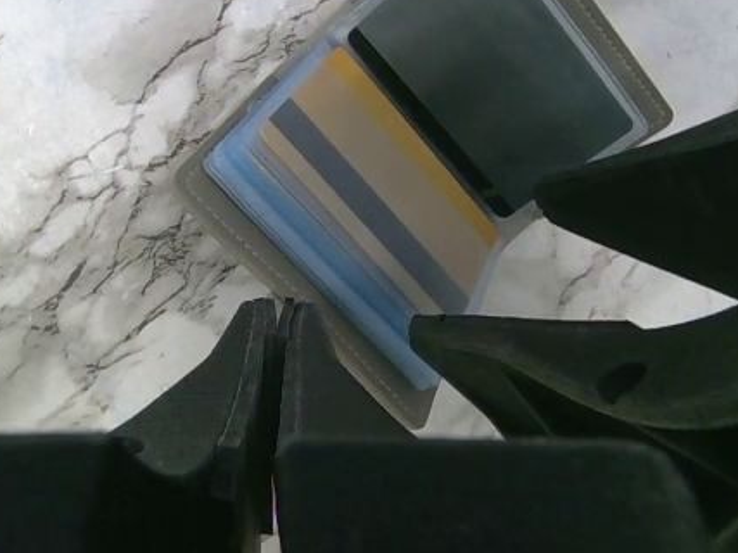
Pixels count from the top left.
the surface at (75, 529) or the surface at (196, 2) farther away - The surface at (196, 2)
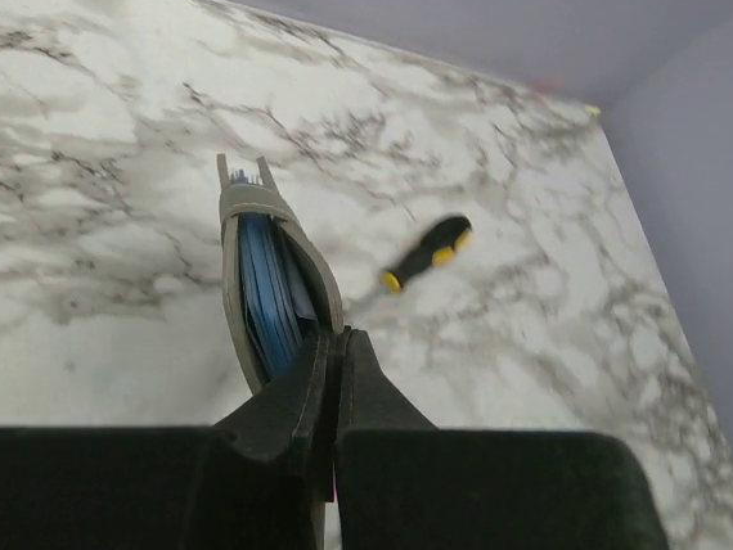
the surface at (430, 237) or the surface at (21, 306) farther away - The surface at (430, 237)
